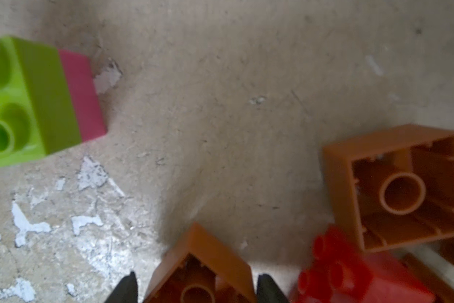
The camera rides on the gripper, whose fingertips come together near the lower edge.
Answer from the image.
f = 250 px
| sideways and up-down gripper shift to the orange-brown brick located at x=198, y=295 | 0.1 centimeters to the right, then 0.3 centimeters down |
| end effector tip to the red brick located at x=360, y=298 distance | 5.5 centimeters |
